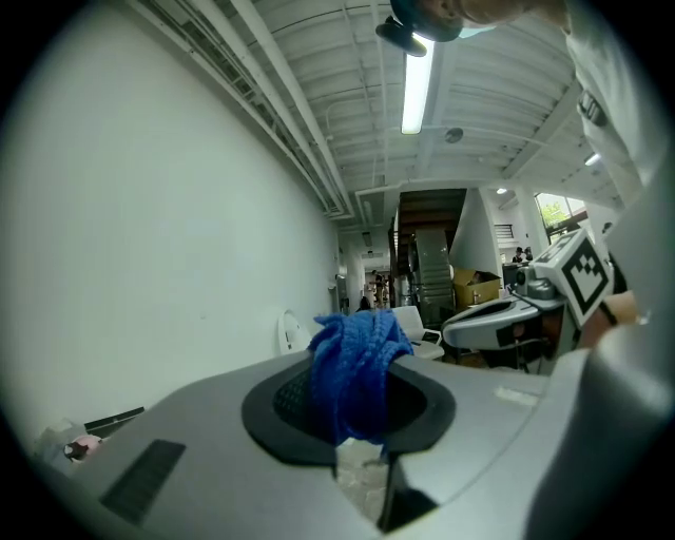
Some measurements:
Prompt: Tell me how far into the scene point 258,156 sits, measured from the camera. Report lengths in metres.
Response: 1.16

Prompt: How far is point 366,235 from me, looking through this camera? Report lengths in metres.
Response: 3.88

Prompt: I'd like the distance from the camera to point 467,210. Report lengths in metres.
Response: 2.46

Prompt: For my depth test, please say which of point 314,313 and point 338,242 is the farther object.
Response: point 338,242

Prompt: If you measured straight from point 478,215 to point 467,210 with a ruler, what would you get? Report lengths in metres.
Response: 0.33

